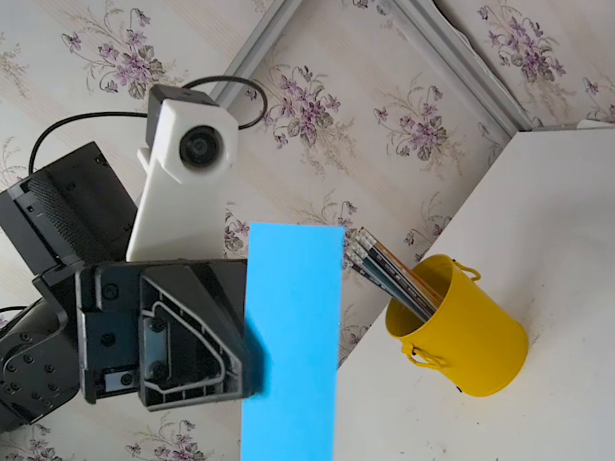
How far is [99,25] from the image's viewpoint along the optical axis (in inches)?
25.51

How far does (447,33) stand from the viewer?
2.313 ft

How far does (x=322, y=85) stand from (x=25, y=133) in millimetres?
424

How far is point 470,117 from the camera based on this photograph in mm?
768

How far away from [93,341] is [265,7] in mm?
580

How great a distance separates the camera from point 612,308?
0.400 metres

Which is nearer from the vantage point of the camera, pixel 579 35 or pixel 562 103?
pixel 579 35

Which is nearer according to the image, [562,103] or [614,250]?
[614,250]

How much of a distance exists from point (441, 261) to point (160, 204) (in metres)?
0.329

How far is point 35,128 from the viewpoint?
65.0 cm

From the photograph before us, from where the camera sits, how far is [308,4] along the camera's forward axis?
2.277 ft

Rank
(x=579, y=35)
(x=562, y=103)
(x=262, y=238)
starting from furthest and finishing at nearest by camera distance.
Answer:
(x=562, y=103), (x=579, y=35), (x=262, y=238)

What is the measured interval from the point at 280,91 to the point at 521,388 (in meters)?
0.504

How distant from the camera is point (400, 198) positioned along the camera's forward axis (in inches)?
30.26

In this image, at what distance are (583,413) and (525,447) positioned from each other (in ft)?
0.184

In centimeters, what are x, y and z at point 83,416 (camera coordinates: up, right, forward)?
(-28.5, -36.5, 71.8)

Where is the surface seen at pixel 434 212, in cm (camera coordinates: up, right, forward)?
(2.6, 22.1, 78.3)

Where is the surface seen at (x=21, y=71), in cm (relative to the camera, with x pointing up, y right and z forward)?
(19.4, -38.1, 63.7)

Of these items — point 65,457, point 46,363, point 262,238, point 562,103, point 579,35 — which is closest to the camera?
point 262,238

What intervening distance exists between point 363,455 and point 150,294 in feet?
1.411

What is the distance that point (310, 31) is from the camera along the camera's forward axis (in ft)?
2.299

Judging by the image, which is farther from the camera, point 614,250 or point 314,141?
point 314,141

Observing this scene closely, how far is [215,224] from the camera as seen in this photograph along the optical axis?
0.761ft
